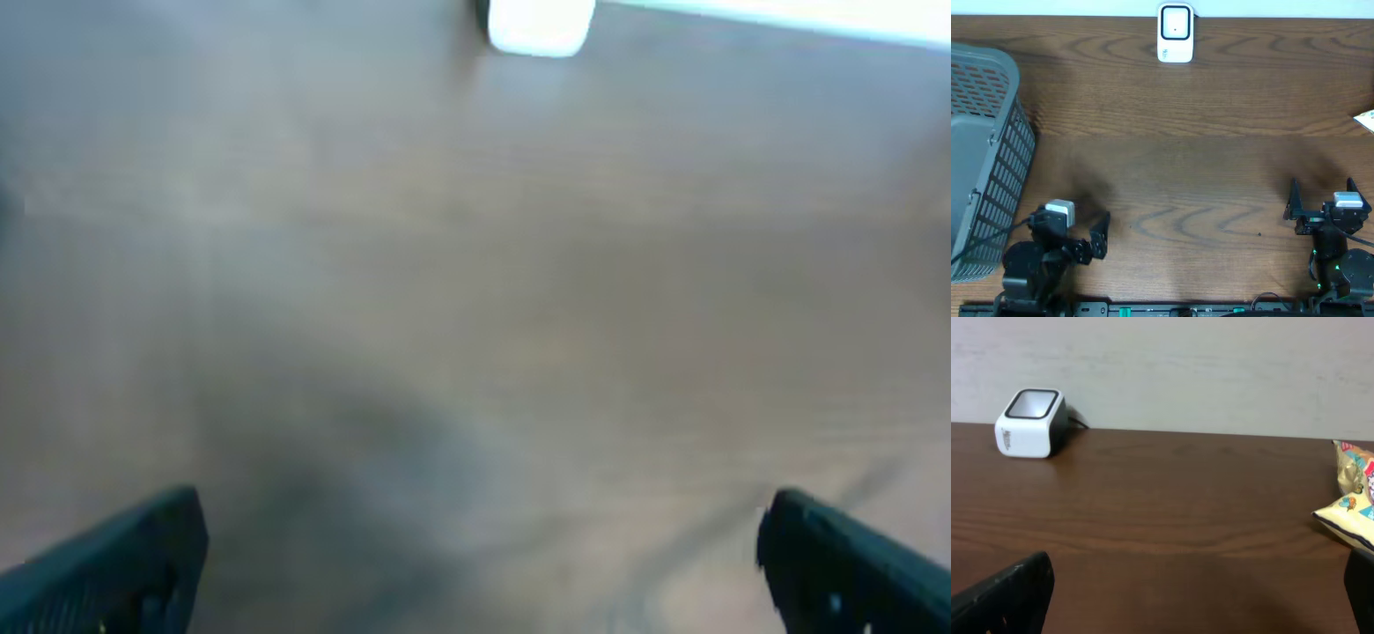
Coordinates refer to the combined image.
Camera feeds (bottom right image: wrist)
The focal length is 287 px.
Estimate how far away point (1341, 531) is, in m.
0.322
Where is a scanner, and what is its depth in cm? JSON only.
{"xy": [1029, 422], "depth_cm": 46.2}
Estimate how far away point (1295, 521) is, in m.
0.379
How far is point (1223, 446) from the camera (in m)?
0.563
